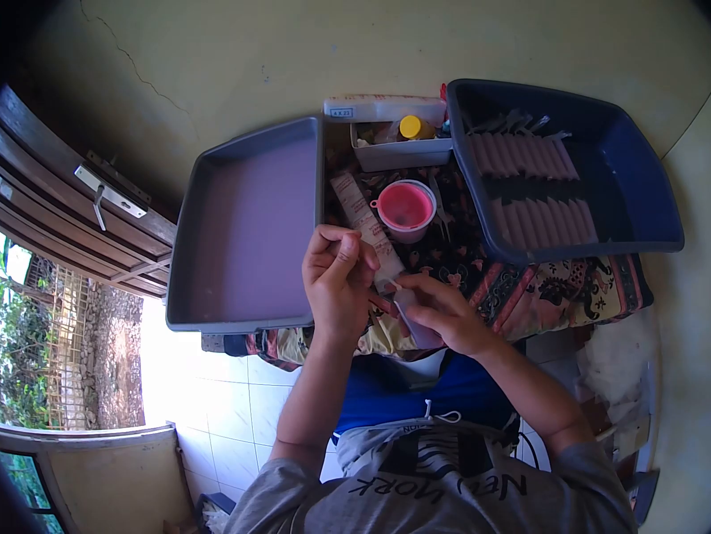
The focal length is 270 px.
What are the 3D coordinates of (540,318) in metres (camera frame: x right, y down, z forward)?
(0.314, 0.087, 0.382)

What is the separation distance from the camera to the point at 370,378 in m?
0.62

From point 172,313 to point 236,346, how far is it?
0.14 metres

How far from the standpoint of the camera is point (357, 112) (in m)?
0.45

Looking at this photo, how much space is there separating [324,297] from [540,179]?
500 millimetres

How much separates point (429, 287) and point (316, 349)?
0.473 ft

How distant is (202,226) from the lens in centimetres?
44.8

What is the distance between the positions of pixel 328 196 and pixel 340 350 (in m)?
0.32

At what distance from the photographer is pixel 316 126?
0.45 meters

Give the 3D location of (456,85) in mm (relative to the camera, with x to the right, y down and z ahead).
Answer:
(174, -331, 387)

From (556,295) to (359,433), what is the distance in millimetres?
461

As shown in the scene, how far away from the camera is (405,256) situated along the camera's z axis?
1.538 ft

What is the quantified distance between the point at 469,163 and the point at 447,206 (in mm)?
143

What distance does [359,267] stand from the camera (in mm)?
273

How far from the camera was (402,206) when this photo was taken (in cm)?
42.6

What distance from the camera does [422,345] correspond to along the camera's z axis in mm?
350

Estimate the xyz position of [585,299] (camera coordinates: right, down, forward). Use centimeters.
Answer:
(42.7, 5.6, 37.1)

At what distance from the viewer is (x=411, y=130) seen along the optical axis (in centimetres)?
43.7
